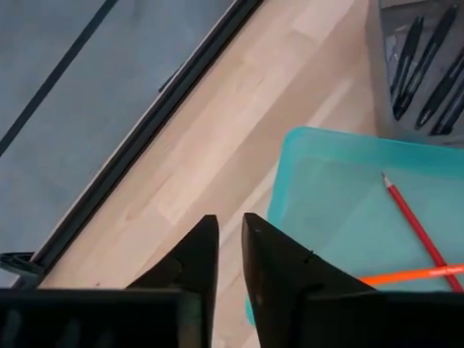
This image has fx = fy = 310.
how much further does the gripper need to advance to be level with the red pencil seen at (439, 260)
(Unit: centimeters) Digits only.
15.2

What is the projected distance from the fingertips to the teal tray seen at (333, 211) along the approach direction? (Unit: centimeters) Digits only.
20.5

Which one, up or down in the camera frame, makes the tool point straight at the red pencil seen at (439, 260)?
down

Looking at the image, is the red pencil seen at (439, 260) situated on the gripper's left or right?
right

Where does the teal tray seen at (333, 211) sit laterally compared with the fingertips? (Unit: centimeters) Digits only. Use signs: + is right.
13.4

